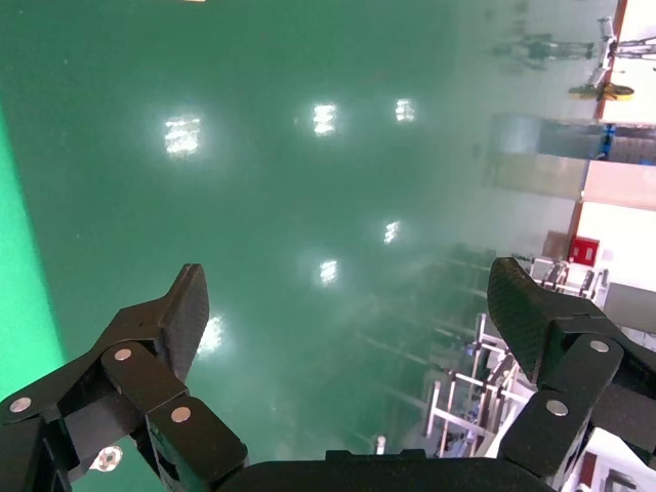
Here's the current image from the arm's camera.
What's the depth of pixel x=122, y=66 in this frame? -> roughly 15.0 inches
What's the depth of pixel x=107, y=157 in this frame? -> roughly 15.3 inches
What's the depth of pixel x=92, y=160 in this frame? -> roughly 14.9 inches
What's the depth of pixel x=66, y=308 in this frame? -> roughly 15.4 inches
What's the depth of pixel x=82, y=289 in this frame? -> roughly 15.7 inches
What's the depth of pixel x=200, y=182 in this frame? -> roughly 19.1 inches
